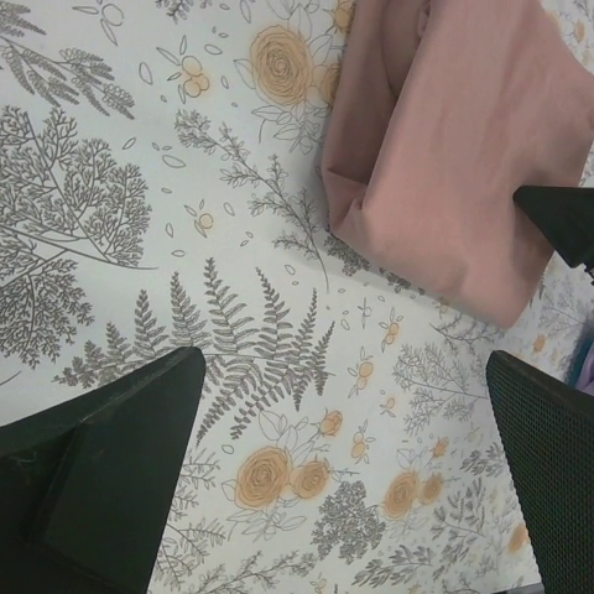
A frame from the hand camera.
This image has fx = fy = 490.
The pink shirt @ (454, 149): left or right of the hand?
right
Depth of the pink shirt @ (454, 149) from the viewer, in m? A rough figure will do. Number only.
0.29
